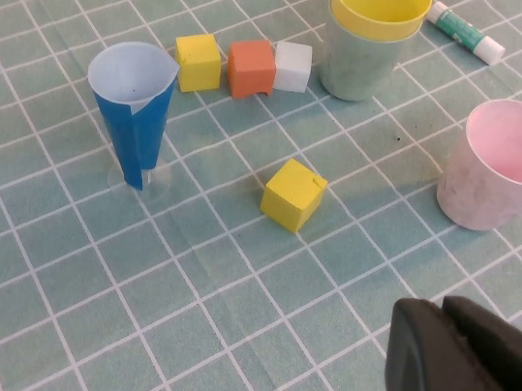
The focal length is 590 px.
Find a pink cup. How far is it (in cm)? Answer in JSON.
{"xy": [479, 186], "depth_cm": 42.3}
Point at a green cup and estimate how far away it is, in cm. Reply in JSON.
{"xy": [357, 64], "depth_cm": 49.6}
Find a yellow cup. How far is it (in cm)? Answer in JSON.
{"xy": [381, 2], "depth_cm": 51.1}
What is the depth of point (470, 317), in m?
0.103
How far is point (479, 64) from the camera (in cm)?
58.8
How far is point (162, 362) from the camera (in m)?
0.409
